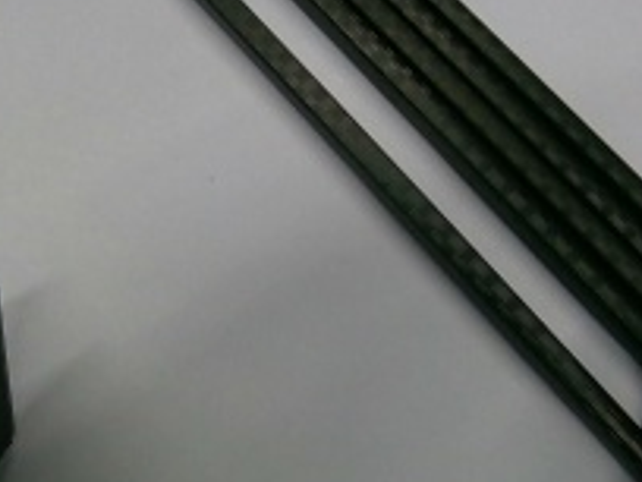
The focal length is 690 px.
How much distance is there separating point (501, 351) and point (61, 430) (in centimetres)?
6.7

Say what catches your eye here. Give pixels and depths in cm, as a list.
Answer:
- sticks (483, 152): 11.9 cm

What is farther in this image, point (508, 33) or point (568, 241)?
point (508, 33)

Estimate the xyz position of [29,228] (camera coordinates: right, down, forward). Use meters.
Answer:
(-0.048, -0.002, 0.109)

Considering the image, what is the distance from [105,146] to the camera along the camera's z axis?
0.383 ft

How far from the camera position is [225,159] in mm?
117

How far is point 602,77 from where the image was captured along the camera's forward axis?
13.0 cm

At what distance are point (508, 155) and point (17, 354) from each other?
8.5 centimetres

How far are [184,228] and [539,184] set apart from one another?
0.193ft

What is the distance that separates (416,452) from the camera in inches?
3.90

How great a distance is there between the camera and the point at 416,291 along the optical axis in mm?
109

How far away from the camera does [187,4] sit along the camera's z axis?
0.131 metres

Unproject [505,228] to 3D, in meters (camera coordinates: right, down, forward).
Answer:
(0.030, -0.002, 0.115)

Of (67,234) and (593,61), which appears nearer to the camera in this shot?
(67,234)

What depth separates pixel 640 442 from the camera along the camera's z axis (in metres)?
0.098

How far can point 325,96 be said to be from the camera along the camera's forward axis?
0.123 m

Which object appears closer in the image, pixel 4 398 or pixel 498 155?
pixel 4 398
